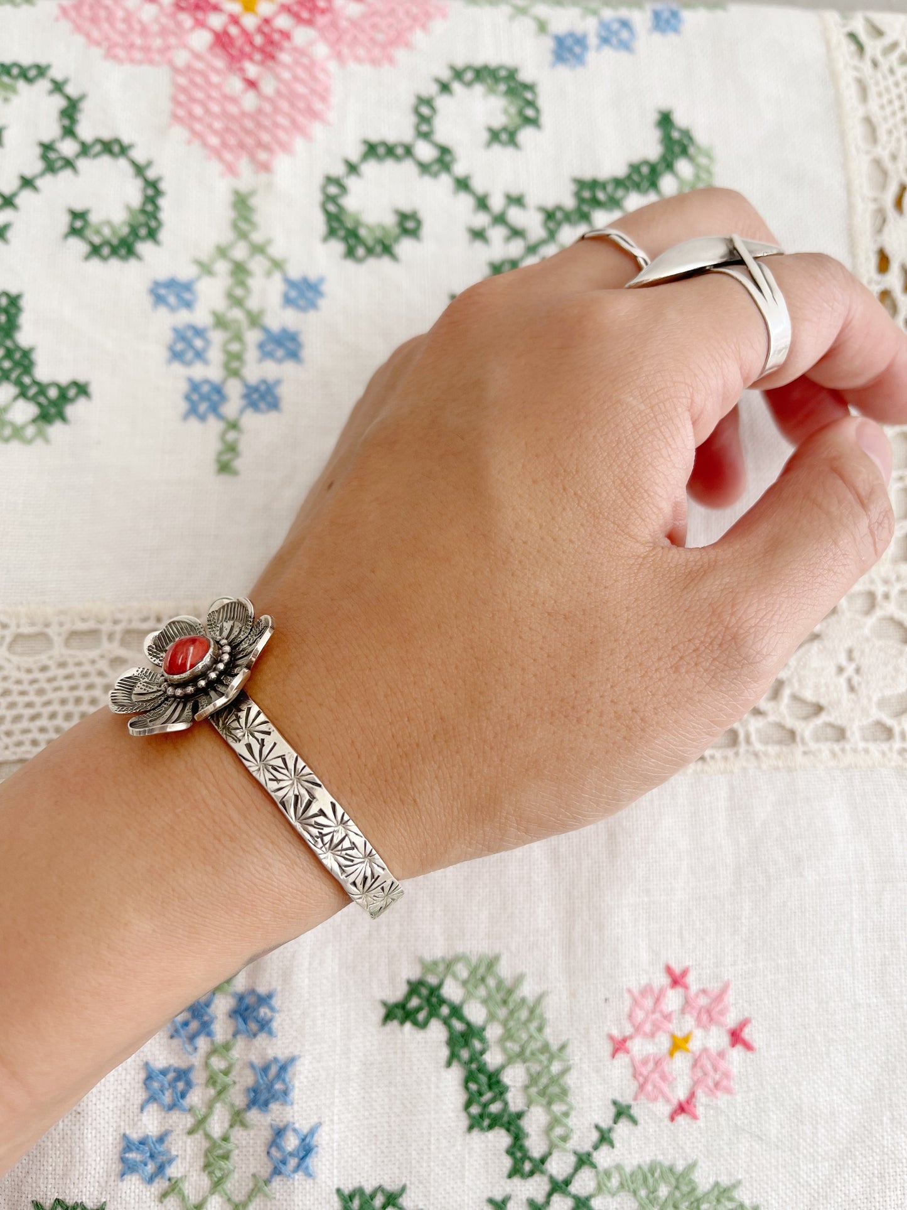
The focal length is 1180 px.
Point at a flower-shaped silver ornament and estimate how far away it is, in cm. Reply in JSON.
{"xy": [193, 668], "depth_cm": 17.8}
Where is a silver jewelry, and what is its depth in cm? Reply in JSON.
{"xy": [248, 732], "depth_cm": 17.8}
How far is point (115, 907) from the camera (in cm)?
17.3
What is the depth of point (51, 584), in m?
0.233
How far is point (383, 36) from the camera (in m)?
0.266
